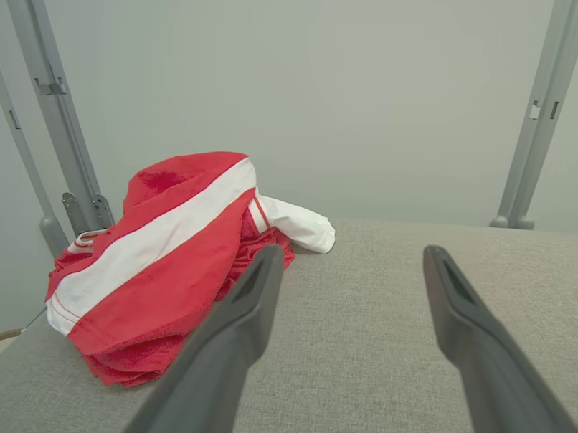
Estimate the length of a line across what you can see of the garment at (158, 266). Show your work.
True size ≈ 20.2 cm
Edge pixels: (67, 335), (258, 193)
Apparent size = √((258 - 67)² + (335 - 193)²) = 238 px
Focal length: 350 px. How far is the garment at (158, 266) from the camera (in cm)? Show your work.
Depth = focal length × true size / apparent size = 350 × 20.2 / 238 = 29.7 cm
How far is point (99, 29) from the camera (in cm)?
62.8
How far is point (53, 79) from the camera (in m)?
0.670
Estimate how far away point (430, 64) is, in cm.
63.2
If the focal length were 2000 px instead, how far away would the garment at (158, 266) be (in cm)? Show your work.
Depth = focal length × true size / apparent size = 2000 × 20.2 / 238 = 169.7 cm
